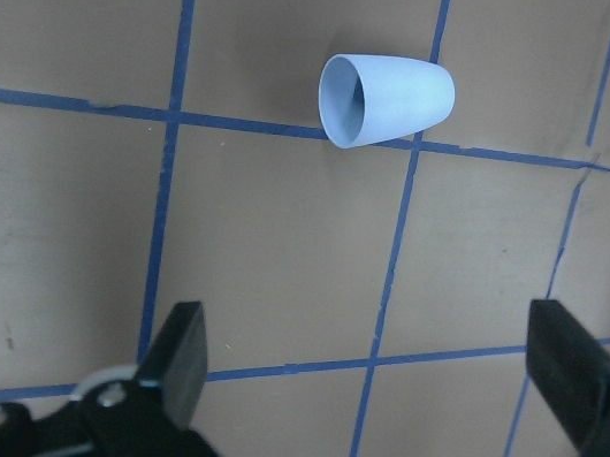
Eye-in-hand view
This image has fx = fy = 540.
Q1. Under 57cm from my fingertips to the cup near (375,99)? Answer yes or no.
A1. Yes.

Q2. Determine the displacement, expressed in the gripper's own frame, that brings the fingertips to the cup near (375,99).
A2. Right by 2.1cm, up by 4.5cm and forward by 28.4cm.

